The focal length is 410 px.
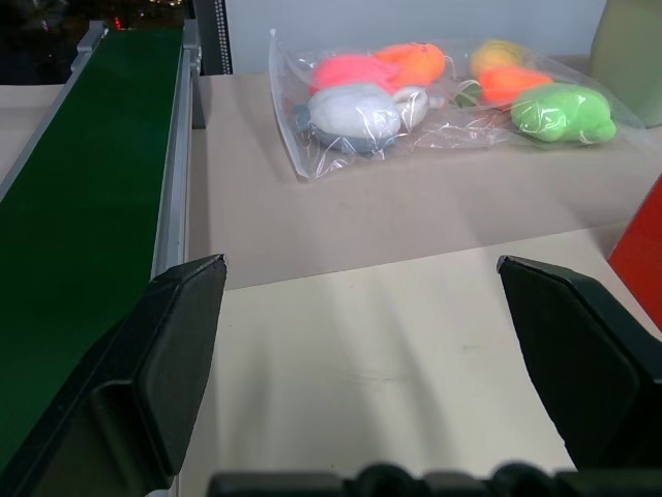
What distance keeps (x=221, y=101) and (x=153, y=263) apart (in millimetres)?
330

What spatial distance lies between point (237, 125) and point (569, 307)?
15.07 inches

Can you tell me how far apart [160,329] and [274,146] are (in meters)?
0.333

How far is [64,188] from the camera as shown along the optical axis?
0.208 m

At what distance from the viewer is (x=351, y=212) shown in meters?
0.302

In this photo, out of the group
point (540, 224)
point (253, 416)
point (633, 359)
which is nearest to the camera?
point (633, 359)

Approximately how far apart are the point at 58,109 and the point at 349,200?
213 millimetres

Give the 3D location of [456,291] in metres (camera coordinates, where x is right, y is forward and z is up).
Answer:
(0.078, 0.247, -0.024)

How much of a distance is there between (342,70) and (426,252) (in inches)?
9.37

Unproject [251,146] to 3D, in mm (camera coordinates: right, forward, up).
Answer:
(-70, 375, 97)

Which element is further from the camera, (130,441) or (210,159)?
(210,159)

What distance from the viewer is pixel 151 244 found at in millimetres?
177

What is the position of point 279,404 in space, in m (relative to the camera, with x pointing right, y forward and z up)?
(-0.023, 0.190, -0.071)

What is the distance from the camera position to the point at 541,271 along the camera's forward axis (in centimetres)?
8.6

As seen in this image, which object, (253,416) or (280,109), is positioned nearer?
(253,416)

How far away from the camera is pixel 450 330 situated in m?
0.226

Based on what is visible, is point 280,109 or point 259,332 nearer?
point 259,332

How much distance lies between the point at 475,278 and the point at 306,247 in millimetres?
109

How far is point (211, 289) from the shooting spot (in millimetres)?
92

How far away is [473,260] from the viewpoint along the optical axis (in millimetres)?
267

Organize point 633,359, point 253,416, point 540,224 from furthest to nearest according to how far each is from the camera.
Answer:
point 540,224 > point 253,416 > point 633,359

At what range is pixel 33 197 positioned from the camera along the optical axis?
203 mm

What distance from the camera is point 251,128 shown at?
404 millimetres
